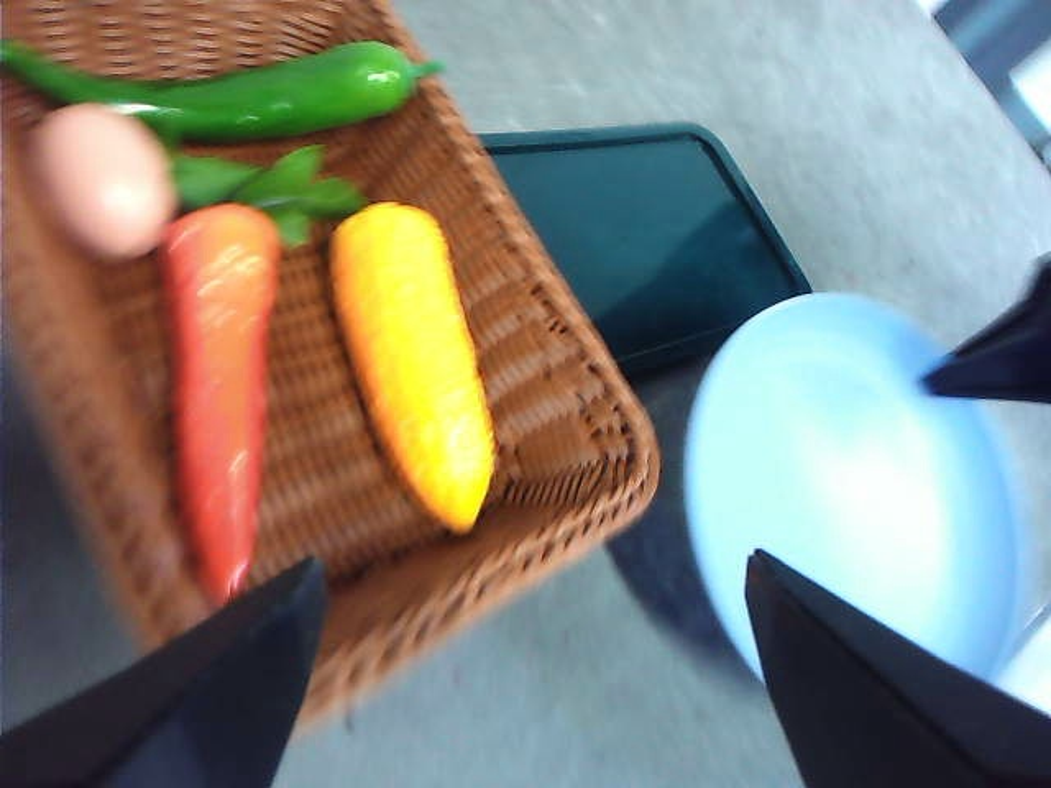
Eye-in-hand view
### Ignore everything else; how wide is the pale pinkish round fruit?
The span of the pale pinkish round fruit from edge to edge is 0.045 m.

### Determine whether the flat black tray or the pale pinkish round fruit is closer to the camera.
In this photo, of the flat black tray and the pale pinkish round fruit, the one closer to the camera is the pale pinkish round fruit.

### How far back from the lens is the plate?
The estimated depth of the plate from the camera is 0.383 m.

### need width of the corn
A gripper closing on the corn needs an opening of about 0.047 m.

